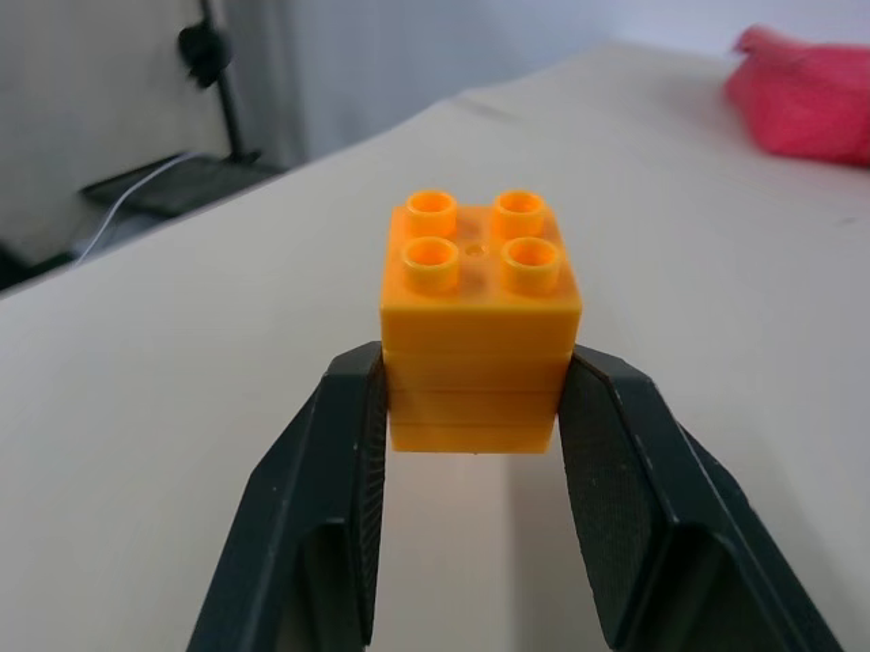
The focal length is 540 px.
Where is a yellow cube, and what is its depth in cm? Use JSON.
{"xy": [475, 318], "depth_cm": 8.4}
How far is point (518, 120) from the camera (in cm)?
33.5
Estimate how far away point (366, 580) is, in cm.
6.7
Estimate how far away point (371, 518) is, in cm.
7.0
